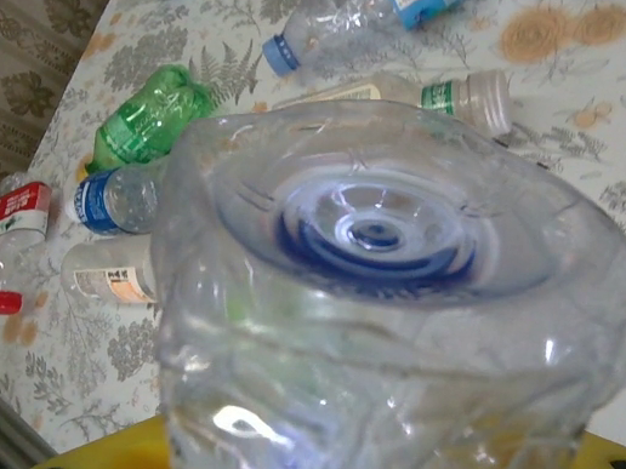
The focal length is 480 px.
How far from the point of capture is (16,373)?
521 millimetres

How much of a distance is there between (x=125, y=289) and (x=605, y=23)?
0.40 m

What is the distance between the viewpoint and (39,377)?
0.50m

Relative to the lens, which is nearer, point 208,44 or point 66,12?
point 208,44

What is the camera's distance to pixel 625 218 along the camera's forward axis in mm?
254

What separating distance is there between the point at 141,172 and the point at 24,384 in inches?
10.89

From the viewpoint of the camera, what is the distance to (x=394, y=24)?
37.9 cm

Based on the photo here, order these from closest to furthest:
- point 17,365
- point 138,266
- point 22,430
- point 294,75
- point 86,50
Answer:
point 138,266
point 294,75
point 22,430
point 17,365
point 86,50

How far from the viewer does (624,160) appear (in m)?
0.26

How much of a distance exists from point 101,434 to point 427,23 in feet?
1.46

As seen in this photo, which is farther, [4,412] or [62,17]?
[62,17]

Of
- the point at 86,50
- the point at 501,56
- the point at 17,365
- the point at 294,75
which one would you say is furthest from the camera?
the point at 86,50

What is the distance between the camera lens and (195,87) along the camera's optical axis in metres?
0.46

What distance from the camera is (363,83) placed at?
30.9 cm

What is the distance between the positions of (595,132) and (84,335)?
47.5 cm

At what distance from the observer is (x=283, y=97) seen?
1.423 ft

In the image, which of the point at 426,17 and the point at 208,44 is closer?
the point at 426,17

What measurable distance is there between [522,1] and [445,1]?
55mm

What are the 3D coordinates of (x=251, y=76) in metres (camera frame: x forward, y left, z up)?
(0.467, 0.060, 0.155)

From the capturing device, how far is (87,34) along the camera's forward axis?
76.2 cm

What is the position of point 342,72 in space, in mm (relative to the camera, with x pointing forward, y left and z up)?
(403, -25, 139)

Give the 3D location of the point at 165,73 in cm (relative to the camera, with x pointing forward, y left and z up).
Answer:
(45.2, 14.0, 15.3)

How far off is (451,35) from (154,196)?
276mm
